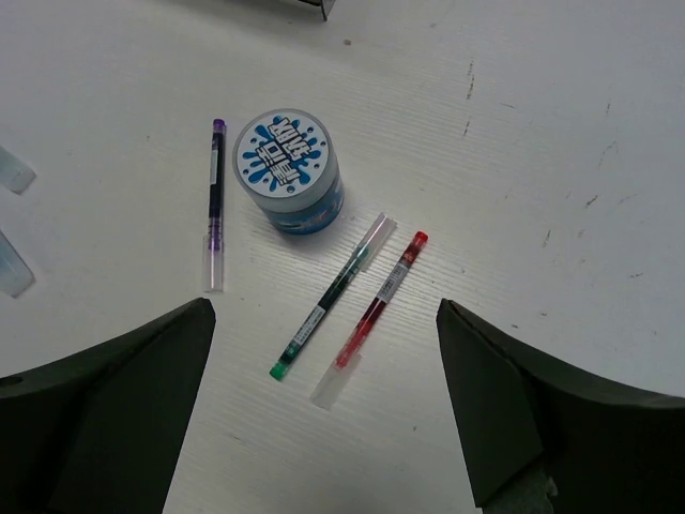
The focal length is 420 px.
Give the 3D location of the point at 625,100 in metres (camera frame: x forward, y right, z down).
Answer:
(0.323, 0.220, -0.127)

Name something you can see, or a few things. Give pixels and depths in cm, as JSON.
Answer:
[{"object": "marker", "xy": [10, 170], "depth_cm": 35.5}]

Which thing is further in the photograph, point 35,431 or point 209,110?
point 209,110

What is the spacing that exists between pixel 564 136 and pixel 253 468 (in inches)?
13.17

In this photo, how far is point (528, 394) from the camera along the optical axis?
0.080 meters

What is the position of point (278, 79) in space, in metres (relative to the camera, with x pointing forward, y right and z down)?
(0.353, -0.054, -0.155)

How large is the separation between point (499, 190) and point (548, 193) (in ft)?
0.118

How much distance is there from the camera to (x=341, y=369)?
0.294 meters

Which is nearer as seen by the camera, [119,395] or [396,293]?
[119,395]

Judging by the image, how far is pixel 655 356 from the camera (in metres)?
0.279

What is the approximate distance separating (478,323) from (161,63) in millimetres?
374

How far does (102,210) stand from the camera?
0.341 m

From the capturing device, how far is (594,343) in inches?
11.17

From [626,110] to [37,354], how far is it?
49.1 cm

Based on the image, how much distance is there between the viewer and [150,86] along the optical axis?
364mm

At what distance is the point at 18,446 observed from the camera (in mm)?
61

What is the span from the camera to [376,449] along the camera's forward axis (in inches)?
11.05

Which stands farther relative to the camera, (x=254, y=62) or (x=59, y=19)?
(x=59, y=19)
